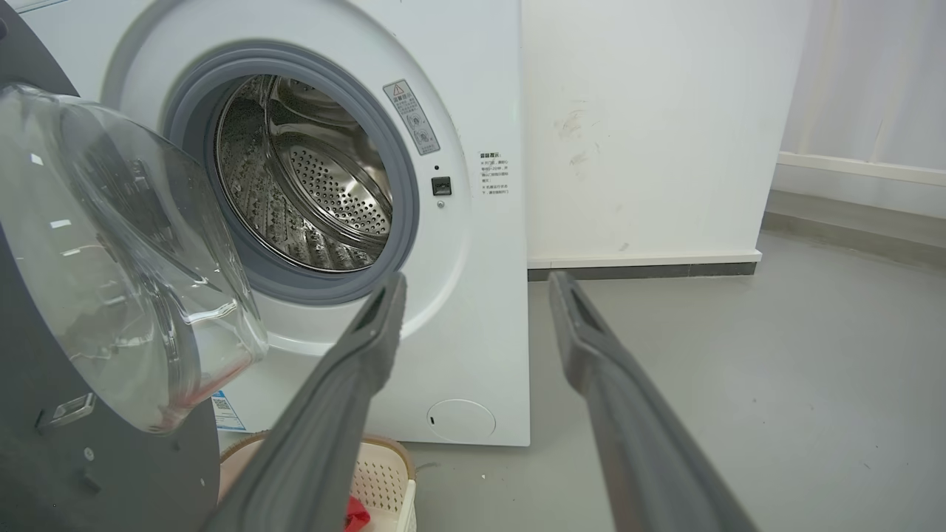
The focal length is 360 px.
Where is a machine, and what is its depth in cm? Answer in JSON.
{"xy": [320, 130], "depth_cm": 80.9}
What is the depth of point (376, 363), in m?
0.088
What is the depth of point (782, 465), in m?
0.570
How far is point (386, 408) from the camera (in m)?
0.608
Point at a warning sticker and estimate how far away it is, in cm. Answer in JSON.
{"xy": [399, 91], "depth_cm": 39.4}
